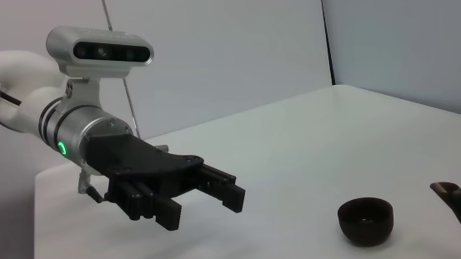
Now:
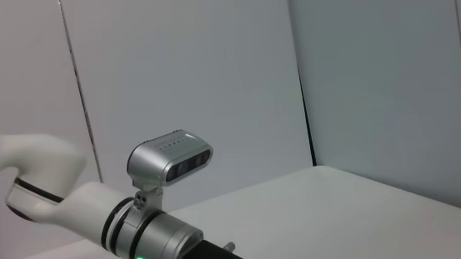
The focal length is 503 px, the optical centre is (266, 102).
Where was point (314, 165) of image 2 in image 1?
[333, 84]
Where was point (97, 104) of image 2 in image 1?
[118, 18]
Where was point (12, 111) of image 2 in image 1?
[36, 23]
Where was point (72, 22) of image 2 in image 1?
out of view
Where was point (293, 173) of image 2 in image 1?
[310, 92]
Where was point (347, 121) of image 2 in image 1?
[367, 38]
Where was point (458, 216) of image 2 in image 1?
out of view
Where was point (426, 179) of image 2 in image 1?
[446, 93]
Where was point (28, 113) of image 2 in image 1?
[52, 26]
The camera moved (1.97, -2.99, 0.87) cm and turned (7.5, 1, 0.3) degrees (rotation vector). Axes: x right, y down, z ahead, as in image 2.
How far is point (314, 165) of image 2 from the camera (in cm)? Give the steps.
In image 1: (333, 84)
Lens distortion: small
With the camera's turn undone = (333, 84) rotated by (-7.5, -1, -0.3) degrees = (324, 150)
Disparity in y = 150 - 165 = -15 px
Pixels from centre = 150 - 102 = 48 px
Depth = (focal length * move down - pixels from centre * move ahead) / disparity = (503 * (-2.99) - 48 * 0.87) / (-15) = (-1503.97 - 41.76) / (-15) = -1545.73 / (-15) = 103.0 cm
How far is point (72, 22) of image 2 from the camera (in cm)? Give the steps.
In image 1: out of view, so can't triangulate
Depth by eye ≈ 79.9 cm
